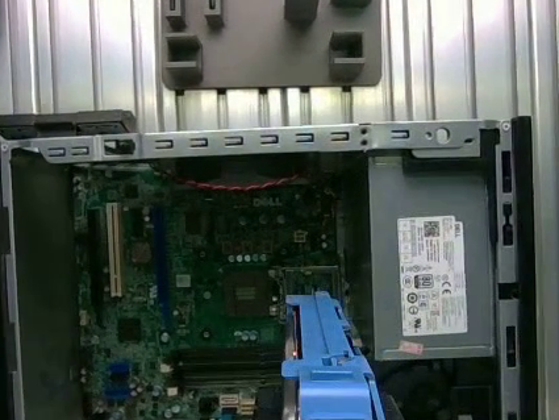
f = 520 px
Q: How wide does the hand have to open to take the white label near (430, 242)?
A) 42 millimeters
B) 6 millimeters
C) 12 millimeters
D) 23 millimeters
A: A
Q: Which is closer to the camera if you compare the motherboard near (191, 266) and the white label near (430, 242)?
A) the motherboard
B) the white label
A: B
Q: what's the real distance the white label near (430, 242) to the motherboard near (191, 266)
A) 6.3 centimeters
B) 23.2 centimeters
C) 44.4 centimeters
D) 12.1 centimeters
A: B
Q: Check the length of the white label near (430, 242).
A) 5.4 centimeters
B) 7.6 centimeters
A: B
